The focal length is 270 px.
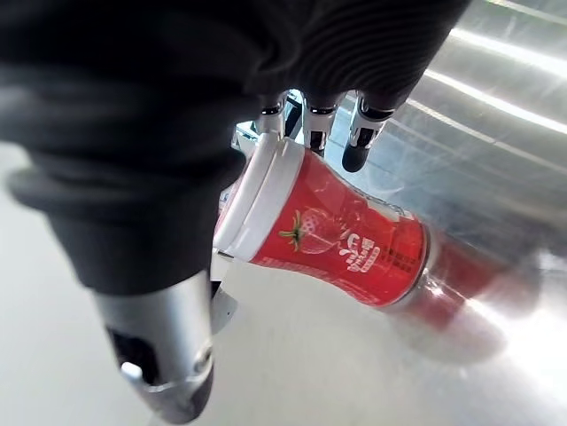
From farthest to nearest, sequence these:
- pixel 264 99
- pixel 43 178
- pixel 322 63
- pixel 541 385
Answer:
pixel 541 385 > pixel 264 99 > pixel 322 63 > pixel 43 178

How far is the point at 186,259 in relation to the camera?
2.66 inches

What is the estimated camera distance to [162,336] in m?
0.072

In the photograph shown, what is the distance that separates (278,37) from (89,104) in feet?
0.125

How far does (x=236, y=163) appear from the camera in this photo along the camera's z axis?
66 mm

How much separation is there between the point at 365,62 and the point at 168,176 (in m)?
0.065

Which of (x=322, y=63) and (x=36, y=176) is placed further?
(x=322, y=63)

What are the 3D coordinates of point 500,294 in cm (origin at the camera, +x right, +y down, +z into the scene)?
(16.7, 5.3, 19.9)

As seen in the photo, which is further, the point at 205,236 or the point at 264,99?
the point at 264,99

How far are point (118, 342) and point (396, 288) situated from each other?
0.142 metres

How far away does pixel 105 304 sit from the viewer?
68 mm

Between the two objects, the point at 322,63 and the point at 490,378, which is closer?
the point at 322,63

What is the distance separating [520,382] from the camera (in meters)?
0.180

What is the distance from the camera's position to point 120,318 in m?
0.069

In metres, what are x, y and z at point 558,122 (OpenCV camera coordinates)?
(0.203, -0.072, 0.188)

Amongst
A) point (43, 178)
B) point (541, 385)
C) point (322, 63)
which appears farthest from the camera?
point (541, 385)

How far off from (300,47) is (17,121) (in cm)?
6.1

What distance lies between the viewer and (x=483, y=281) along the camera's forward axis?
0.204m

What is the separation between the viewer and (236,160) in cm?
6.5

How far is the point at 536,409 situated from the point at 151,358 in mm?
240

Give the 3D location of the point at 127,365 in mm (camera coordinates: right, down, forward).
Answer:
(-41, 39, 74)

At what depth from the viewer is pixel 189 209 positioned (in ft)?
0.199

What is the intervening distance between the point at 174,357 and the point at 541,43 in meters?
0.307
